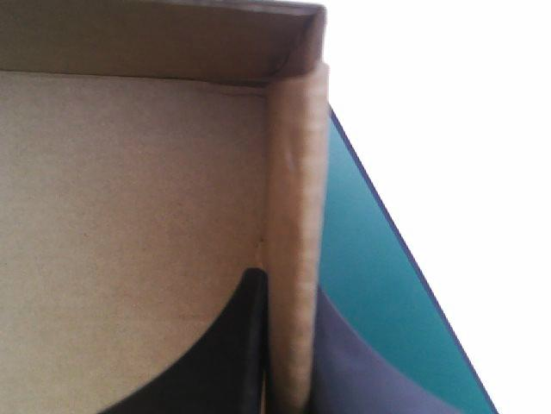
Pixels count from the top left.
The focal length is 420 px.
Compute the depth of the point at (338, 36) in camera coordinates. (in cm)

It's roughly 18.2 centimeters from the lens.

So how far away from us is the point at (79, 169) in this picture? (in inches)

Somewhere near 6.3 inches.

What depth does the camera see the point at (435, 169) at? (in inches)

Looks like 7.7 inches.

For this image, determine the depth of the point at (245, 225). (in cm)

16.8 centimeters from the camera.

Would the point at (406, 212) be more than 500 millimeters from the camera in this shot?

No.

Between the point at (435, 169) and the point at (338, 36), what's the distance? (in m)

I get 0.074 meters.

